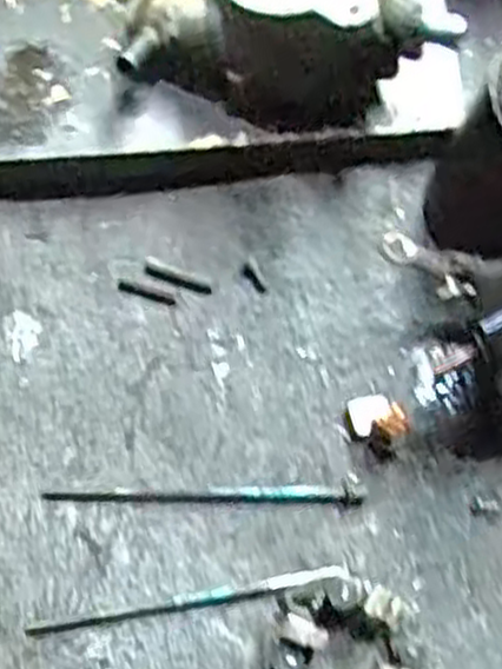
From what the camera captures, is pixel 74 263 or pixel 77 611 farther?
pixel 74 263

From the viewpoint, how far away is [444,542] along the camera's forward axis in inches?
16.73

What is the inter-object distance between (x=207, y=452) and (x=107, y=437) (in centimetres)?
4.8

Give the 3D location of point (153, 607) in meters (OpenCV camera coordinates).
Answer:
(-0.043, 0.122, 0.400)

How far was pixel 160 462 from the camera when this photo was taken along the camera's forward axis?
16.83 inches

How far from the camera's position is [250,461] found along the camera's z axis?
0.435 m

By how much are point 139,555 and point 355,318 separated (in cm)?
15.8

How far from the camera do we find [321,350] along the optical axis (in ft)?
1.501

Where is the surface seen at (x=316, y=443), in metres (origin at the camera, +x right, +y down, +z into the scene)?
(0.031, 0.052, 0.439)

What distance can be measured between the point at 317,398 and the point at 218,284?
0.077m

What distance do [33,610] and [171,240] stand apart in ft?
0.648

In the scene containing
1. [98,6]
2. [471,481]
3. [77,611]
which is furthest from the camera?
[98,6]

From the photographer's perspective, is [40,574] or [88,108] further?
[88,108]

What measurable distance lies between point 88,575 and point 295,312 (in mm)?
164

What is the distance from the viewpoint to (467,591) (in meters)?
0.416

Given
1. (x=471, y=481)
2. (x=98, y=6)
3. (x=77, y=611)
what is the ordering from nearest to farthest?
(x=77, y=611)
(x=471, y=481)
(x=98, y=6)

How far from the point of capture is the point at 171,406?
443 millimetres

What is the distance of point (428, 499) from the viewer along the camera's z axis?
0.432m

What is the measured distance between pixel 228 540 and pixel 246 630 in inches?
1.65

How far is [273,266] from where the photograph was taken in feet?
1.550

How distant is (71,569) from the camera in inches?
15.90

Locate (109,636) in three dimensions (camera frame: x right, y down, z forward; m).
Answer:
(-0.063, 0.134, 0.392)
